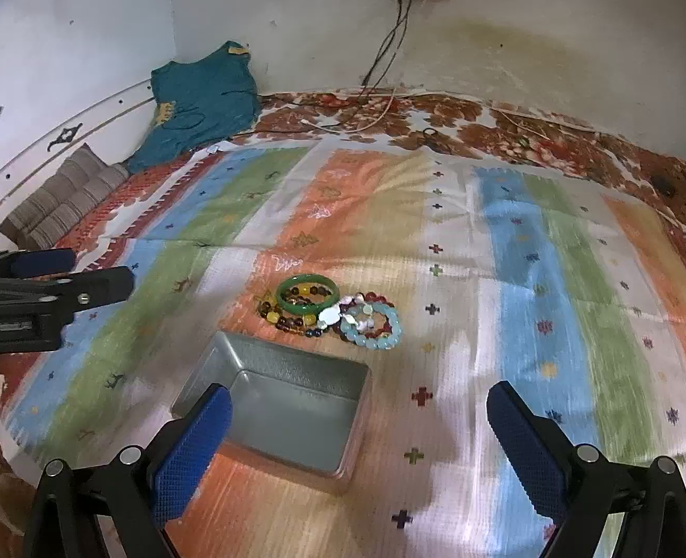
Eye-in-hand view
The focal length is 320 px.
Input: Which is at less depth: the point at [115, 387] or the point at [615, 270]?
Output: the point at [115, 387]
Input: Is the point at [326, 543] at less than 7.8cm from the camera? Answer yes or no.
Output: no
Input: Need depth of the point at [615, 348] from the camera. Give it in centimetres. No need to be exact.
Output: 28cm
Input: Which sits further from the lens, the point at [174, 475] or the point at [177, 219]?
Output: the point at [177, 219]
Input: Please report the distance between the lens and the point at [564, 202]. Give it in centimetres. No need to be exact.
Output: 53cm
